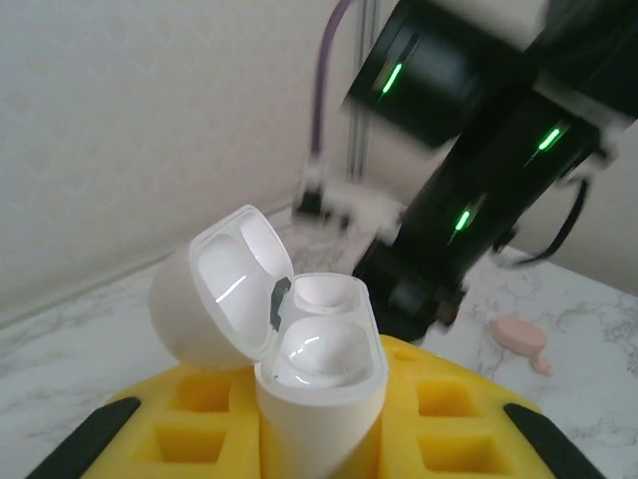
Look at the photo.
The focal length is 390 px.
Depth reading at the point at (424, 399)?
[a] 33 centimetres
[b] 7 centimetres
[c] 72 centimetres
[d] 15 centimetres
Answer:
b
Could you check if the point at (369, 324) is closer to the camera than 4 centimetres?
[a] No
[b] Yes
Answer:
a
delta depth the point at (624, 299) vs the point at (412, 106)?
[a] 64 centimetres
[b] 40 centimetres
[c] 102 centimetres
Answer:
b
What's the distance between the point at (412, 106) and the point at (424, 399)?
[a] 16 centimetres
[b] 23 centimetres
[c] 33 centimetres
Answer:
a
From where this photo was taken, how far away is the point at (512, 140)?
[a] 11 centimetres
[b] 20 centimetres
[c] 59 centimetres
[d] 34 centimetres
Answer:
b
